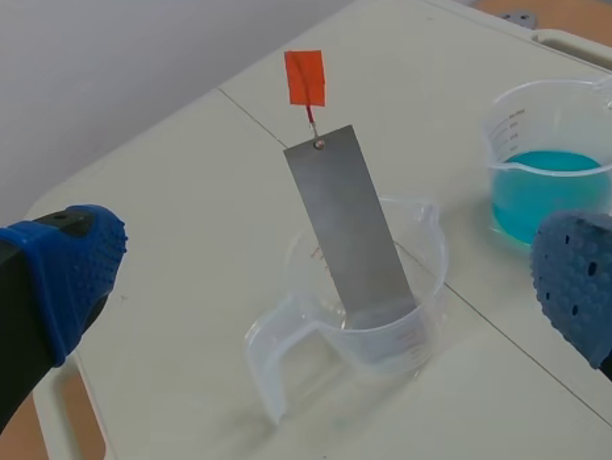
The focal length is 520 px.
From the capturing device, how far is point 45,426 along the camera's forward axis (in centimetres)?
37.9

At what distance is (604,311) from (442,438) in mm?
243

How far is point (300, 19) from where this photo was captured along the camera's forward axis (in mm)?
779

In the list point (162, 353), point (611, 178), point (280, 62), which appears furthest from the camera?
point (280, 62)

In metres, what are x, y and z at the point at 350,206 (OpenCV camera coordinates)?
(0.027, -0.015, 0.318)

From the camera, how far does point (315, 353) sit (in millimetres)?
358

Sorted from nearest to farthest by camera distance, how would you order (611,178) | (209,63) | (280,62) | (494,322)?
(611,178) → (494,322) → (280,62) → (209,63)

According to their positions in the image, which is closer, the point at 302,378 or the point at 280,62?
the point at 302,378

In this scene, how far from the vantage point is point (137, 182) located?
0.529 meters

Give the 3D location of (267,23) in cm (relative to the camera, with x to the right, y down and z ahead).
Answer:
(-5.6, -30.5, 75.1)

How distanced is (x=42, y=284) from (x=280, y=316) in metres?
0.217

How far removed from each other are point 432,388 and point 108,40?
56.9 centimetres

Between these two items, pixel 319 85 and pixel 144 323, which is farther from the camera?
pixel 144 323

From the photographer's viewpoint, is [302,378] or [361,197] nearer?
[361,197]

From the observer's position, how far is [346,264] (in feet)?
1.083

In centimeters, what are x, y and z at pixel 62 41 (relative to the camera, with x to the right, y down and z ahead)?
(-29.8, -23.1, 61.0)

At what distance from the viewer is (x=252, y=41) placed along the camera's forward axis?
2.474 ft

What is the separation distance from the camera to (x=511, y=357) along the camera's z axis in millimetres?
325

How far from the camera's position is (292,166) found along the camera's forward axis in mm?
312

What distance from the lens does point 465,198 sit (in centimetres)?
41.2

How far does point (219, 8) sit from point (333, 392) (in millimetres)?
562

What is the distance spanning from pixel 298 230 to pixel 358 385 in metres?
0.145

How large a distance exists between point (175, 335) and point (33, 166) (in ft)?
1.386
